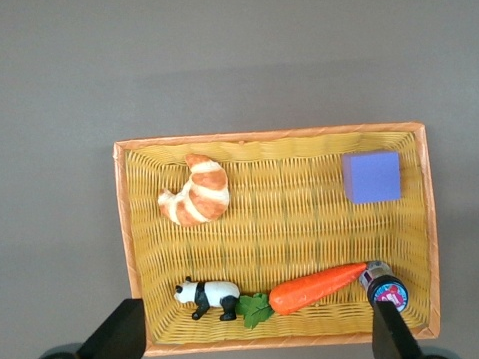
[request] Operator question: is the small bottle on the right of the gripper?
[reply] Yes.
[request] Operator question: is the purple cube on the right of the gripper?
[reply] Yes.
[request] Operator question: is the toy panda on the right of the gripper?
[reply] No.
[request] Operator question: is the carrot on the right of the gripper?
[reply] Yes.
[request] Operator question: is the croissant on the right of the gripper?
[reply] No.
[request] Looking at this frame, how far are the fingertips from the orange tray basket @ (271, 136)? Answer in centimetres.
[reply] 34.3
[request] What is the depth gap between the gripper fingertips and the small bottle, along the approach direction only? Answer in centimetres.
[reply] 30.2
